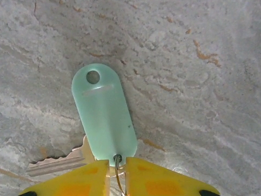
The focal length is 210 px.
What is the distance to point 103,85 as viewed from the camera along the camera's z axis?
0.10 m

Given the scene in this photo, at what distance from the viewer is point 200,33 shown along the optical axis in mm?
91

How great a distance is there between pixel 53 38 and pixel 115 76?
0.106ft

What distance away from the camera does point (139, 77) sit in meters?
0.10

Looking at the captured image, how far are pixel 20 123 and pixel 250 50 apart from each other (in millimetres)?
110

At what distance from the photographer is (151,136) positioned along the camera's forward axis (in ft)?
0.33

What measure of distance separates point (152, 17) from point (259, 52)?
0.159ft

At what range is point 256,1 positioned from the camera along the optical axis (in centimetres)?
8.8

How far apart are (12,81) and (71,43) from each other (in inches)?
1.33

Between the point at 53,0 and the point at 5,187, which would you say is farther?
the point at 5,187

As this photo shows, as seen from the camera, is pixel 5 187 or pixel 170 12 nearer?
pixel 170 12

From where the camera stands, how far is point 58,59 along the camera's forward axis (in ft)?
0.30

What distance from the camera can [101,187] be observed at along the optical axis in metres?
0.07

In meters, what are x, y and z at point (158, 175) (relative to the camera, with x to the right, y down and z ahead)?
(0.010, 0.027, 0.076)

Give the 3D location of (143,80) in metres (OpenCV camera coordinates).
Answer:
(0.005, -0.008, 0.095)

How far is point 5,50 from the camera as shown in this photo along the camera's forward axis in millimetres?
91
